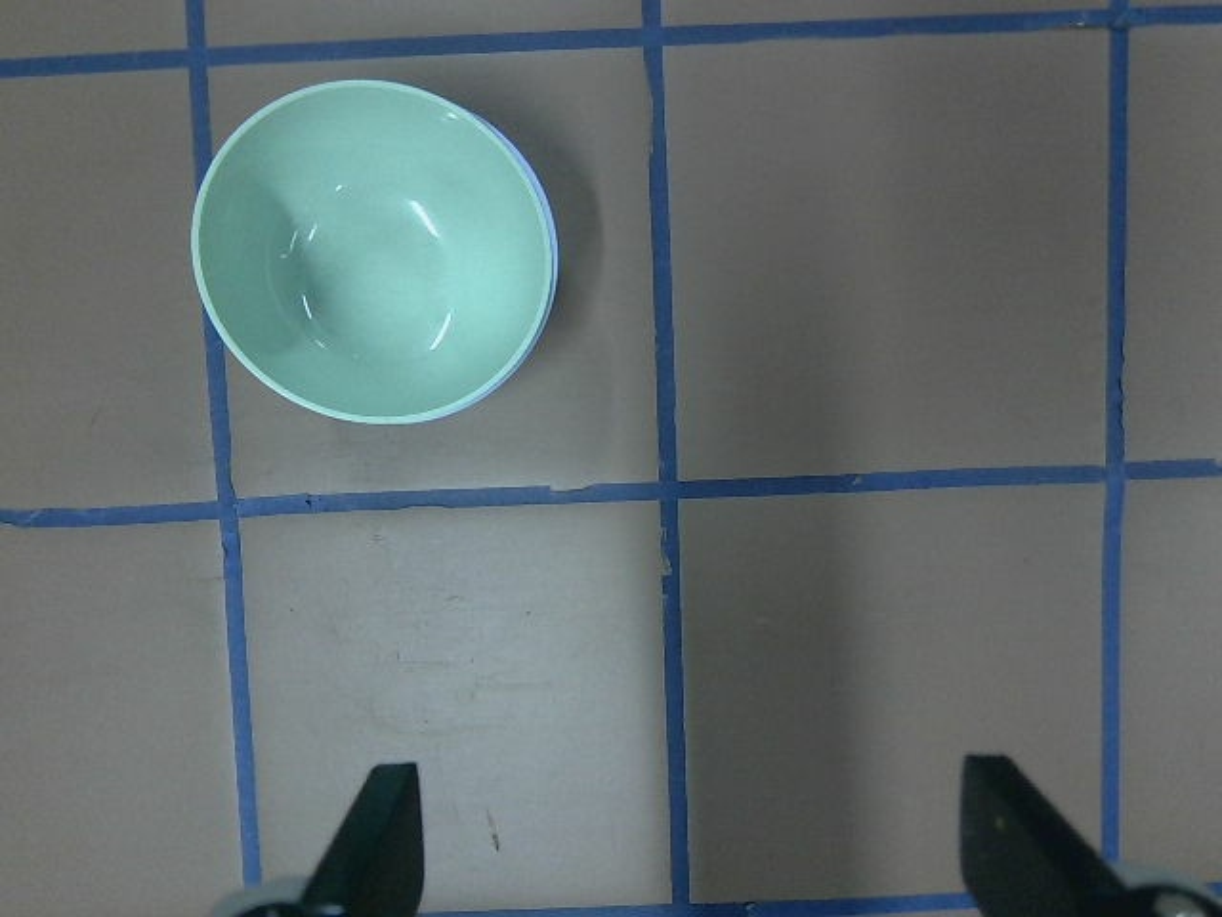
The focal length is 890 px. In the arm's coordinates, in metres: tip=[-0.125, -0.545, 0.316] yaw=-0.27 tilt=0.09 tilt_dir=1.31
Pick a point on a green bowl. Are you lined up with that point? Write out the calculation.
Green bowl: at (375, 230)
Where the gripper would land: (645, 551)
Error right in the image ≈ -0.137 m
Error up in the image ≈ 0.174 m
Image right, in the arm's axes = (cos(yaw), sin(yaw)) = (cos(-0.27), sin(-0.27)) = (0.964, -0.267)
Image up, in the arm's axes = (-sin(yaw), cos(yaw)) = (0.267, 0.964)
Move = error right × image right + error up × image up = -0.137 × (0.964, -0.267) + 0.174 × (0.267, 0.964) = (-0.086, 0.204) m
Target = tip + move = (-0.125, -0.545) + (-0.086, 0.204) = (-0.211, -0.341) m
Distance to move = √((-0.086)² + 0.204²) = 0.221 m
Lined up (within 0.02 m)? 0.221 ≥ 0.02, so no
